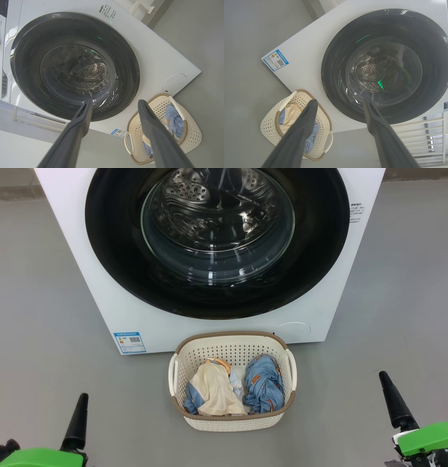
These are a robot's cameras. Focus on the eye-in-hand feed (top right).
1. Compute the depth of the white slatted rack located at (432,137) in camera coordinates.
Close to 160.9 cm.
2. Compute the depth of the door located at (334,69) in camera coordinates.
Close to 43.8 cm.
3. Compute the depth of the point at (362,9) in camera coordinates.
Close to 32.8 cm.
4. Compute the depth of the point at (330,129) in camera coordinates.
Close to 59.3 cm.
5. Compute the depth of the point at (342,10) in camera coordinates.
Close to 34.1 cm.
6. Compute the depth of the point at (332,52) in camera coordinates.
Close to 39.3 cm.
